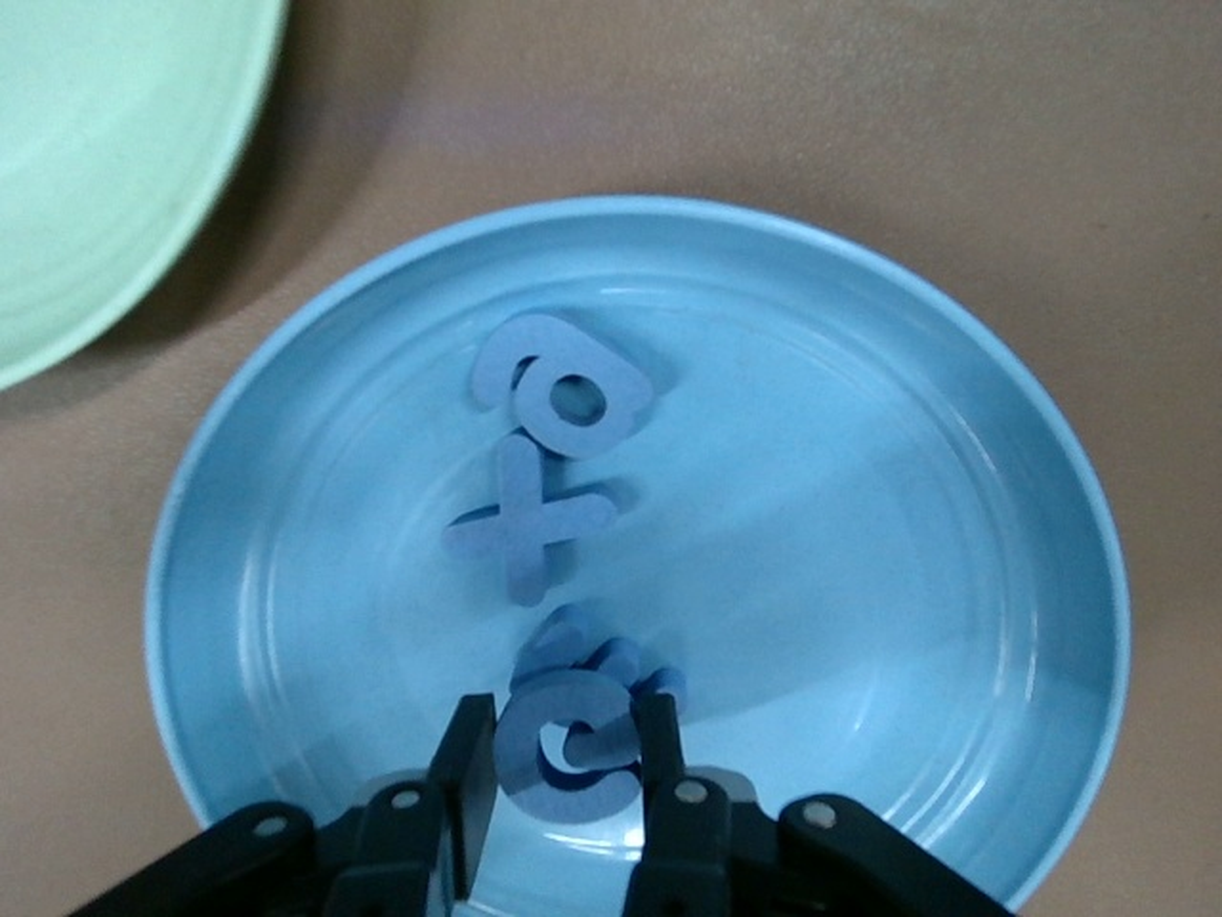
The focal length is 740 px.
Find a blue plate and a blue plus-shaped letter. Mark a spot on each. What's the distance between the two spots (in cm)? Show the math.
Blue plate: at (863, 535), depth: about 16.1 cm
Blue plus-shaped letter: at (516, 530), depth: about 16.1 cm
Offset in the image plane: about 7.6 cm
Depth offset = 16.1 - 16.1 = 0.0 cm
Straight-line distance = sqrt(offset in the image plane^2 + depth offset^2) = sqrt(7.6^2 + 0.0^2) = 7.6 cm
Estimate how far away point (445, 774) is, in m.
0.125
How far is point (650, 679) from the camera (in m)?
0.171
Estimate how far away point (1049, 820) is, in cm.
15.7
